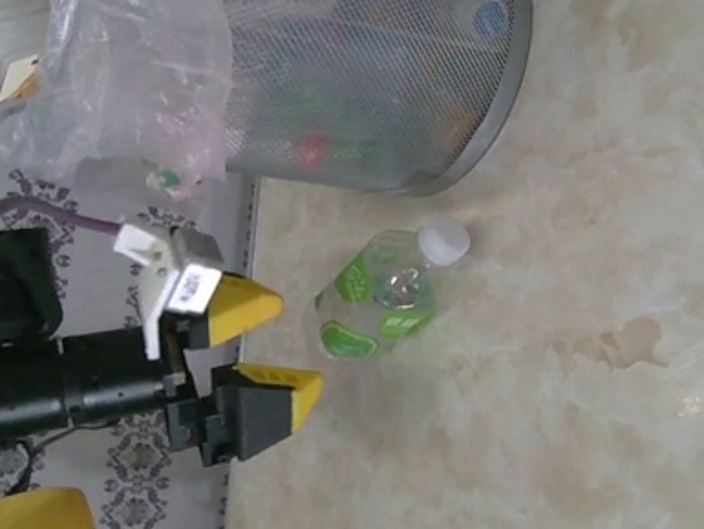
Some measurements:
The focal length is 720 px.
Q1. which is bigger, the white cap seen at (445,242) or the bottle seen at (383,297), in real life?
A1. the bottle

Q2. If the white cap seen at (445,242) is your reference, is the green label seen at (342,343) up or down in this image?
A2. down

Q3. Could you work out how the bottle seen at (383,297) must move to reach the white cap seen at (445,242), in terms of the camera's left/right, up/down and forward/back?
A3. right: 4.3 cm, up: 3.8 cm, back: 3.1 cm

